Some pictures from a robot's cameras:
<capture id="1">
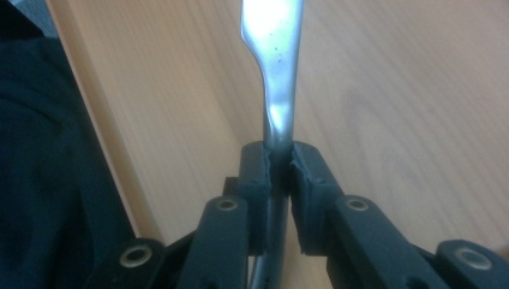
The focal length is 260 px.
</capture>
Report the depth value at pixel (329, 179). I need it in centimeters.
7.2
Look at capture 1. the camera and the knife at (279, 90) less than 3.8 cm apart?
No
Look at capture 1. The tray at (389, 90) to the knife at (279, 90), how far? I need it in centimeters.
9.6
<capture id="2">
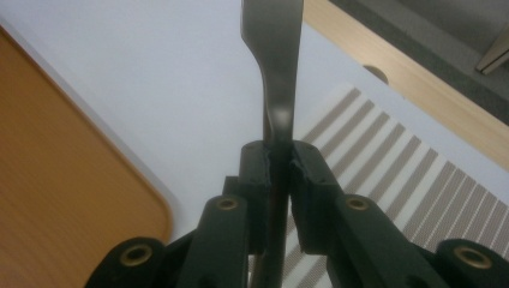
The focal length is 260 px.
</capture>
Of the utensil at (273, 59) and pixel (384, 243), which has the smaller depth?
pixel (384, 243)
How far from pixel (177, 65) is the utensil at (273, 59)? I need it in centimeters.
26.7
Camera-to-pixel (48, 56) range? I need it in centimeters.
30.4
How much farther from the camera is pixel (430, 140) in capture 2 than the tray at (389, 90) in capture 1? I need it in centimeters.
16.4
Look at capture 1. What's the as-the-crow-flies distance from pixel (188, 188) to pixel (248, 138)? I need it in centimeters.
4.8
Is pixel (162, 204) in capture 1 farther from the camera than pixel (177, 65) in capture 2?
No
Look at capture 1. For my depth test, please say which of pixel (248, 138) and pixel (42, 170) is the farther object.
pixel (42, 170)
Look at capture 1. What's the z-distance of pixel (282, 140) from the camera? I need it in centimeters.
9.1
